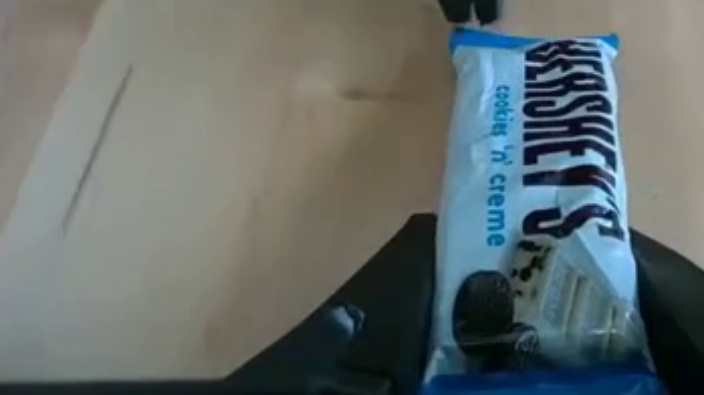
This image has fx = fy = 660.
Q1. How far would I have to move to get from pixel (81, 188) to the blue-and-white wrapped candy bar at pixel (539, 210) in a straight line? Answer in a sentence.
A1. The segment joining pixel (81, 188) and the blue-and-white wrapped candy bar at pixel (539, 210) has a length of 8.8cm.

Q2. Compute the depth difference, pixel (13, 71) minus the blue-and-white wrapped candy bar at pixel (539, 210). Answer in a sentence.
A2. With the blue-and-white wrapped candy bar at pixel (539, 210) set to zero depth, pixel (13, 71) sits at 5.9cm.

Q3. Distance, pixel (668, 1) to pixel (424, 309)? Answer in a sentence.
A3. A straight line from pixel (668, 1) to pixel (424, 309) would be 10.6cm long.

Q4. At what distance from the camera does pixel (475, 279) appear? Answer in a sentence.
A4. The distance from the camera to pixel (475, 279) is 8.3cm.

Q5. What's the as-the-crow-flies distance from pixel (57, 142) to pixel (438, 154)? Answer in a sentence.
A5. The distance of pixel (57, 142) from pixel (438, 154) is about 7.4cm.

